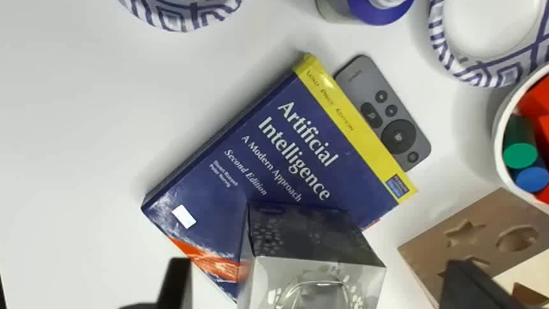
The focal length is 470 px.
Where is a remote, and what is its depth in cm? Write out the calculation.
Position in the image: (365, 86)
Endpoints: (348, 64), (422, 160)
Span in pixels = sqrt((422 - 348)**2 + (160 - 64)**2) = 121 px
Real span ~ 13.9 cm
Depth = focal length * real span / span in pixels = 470 * 13.9 / 121 = 54.0 cm
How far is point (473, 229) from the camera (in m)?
0.525
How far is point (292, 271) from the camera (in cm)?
39.3
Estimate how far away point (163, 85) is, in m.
0.495
